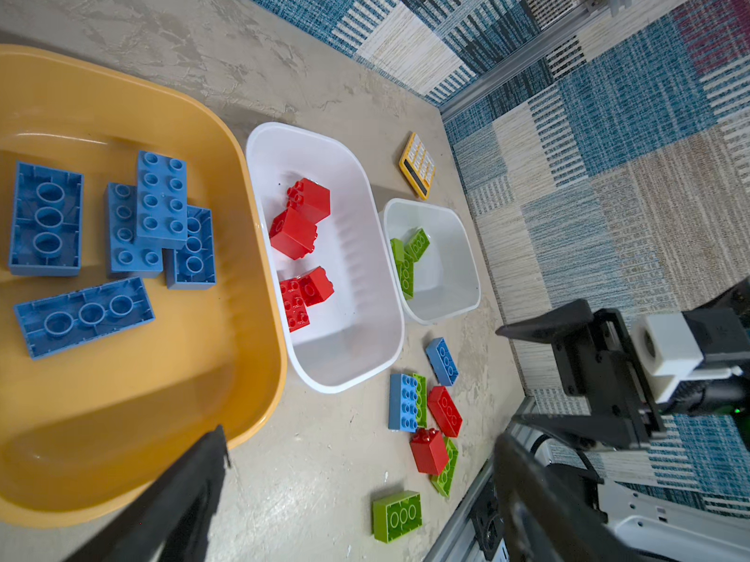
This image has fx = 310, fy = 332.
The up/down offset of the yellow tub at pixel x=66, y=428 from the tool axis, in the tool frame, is 8.2 cm down.
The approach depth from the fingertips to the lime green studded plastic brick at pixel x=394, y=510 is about 14.0 cm.
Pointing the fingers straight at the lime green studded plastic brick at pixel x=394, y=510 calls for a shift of 4.2 cm right and 29.3 cm down.
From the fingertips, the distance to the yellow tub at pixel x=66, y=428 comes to 21.2 cm.
